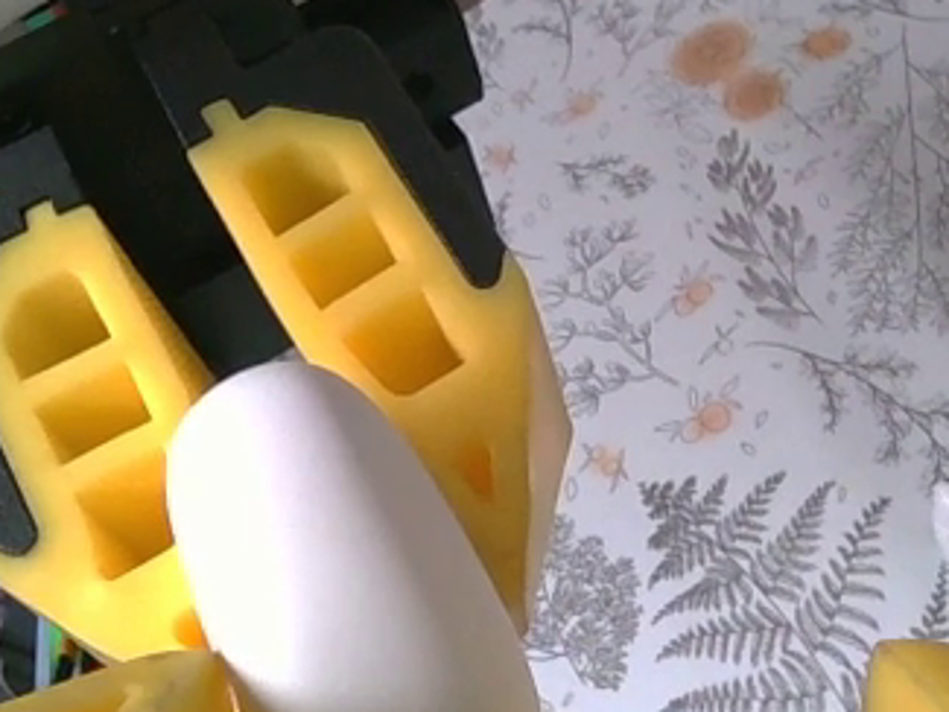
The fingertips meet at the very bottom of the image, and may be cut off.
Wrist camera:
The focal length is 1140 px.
### Which way should the end effector shift to line up with the case at (360, 631), left or right?
left

### What is the distance between the camera and the case at (360, 631)?
8.4cm

